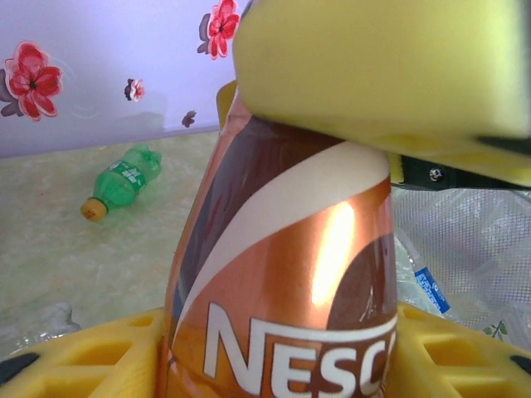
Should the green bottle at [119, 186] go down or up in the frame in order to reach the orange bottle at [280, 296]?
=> Down.
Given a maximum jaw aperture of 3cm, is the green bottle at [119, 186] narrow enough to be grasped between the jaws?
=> No.
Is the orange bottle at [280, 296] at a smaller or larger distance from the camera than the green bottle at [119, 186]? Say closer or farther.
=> Closer.
